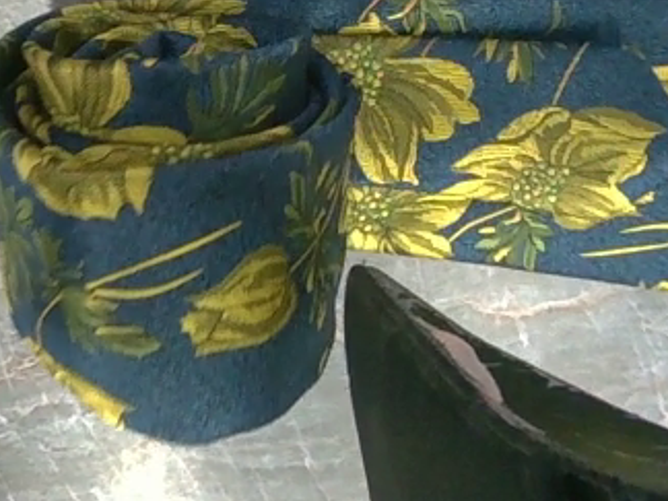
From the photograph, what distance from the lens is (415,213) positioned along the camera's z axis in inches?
8.02

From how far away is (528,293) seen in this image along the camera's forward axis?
8.96 inches

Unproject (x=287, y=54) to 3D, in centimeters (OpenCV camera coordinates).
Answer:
(-0.8, -3.4, 15.2)

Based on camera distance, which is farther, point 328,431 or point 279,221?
point 328,431

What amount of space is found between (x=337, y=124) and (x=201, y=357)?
45mm

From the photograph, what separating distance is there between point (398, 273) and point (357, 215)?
0.025m

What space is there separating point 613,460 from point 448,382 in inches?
0.93

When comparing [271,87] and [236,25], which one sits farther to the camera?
[236,25]

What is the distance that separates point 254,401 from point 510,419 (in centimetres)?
7.4

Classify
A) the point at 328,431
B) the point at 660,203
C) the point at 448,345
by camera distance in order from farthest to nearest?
the point at 328,431 > the point at 660,203 > the point at 448,345

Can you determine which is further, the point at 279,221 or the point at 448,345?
the point at 279,221

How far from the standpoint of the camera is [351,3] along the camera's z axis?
0.188 meters

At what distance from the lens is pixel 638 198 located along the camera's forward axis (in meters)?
0.204

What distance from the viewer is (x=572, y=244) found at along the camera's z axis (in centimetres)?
21.0

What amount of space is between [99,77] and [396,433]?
0.072 m

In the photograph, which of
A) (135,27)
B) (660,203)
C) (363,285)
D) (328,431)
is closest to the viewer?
(363,285)

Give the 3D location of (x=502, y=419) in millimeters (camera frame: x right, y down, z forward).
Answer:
(15, 16, 91)

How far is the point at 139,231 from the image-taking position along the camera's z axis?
0.137 meters

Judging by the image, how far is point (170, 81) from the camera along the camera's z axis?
141 mm

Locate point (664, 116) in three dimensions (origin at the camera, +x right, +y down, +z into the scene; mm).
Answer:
(66, -28, 198)

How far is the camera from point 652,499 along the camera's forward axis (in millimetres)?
63

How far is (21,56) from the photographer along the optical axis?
15.2 centimetres
